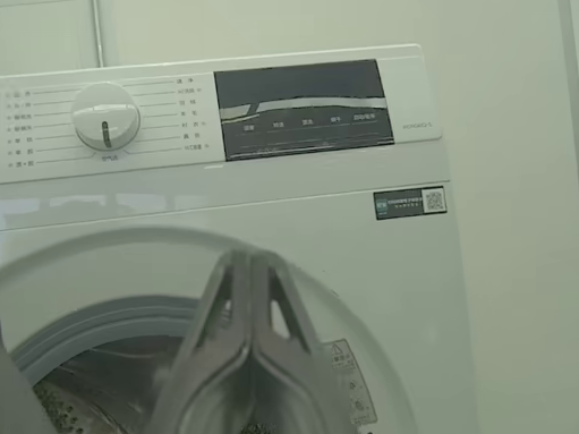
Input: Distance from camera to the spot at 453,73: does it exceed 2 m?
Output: no
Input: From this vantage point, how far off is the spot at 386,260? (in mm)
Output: 480 mm
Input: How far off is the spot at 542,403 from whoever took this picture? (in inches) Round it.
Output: 46 in
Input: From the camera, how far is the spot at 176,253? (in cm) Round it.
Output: 46 cm
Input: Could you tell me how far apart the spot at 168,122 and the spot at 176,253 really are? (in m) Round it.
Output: 0.11 m
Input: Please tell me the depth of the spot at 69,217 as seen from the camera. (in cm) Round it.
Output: 44 cm
